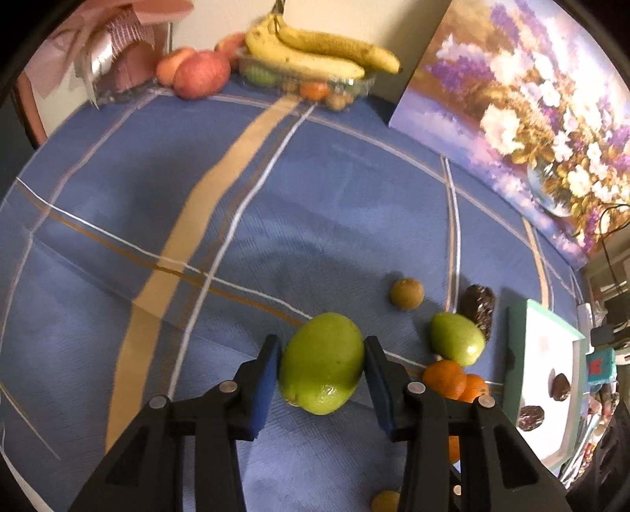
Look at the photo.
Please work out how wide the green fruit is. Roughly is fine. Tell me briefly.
The real-world width of the green fruit is close to 37 mm.
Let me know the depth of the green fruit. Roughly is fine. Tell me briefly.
Looking through the camera, the green fruit is about 97 mm away.
